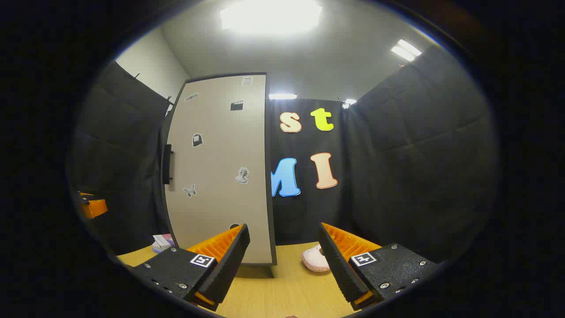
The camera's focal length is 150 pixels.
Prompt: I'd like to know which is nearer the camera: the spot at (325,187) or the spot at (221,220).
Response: the spot at (221,220)

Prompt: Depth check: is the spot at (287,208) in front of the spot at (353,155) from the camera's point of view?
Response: no

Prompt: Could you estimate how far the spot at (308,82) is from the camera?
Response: 2239 mm

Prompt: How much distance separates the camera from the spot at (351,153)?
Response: 890 mm

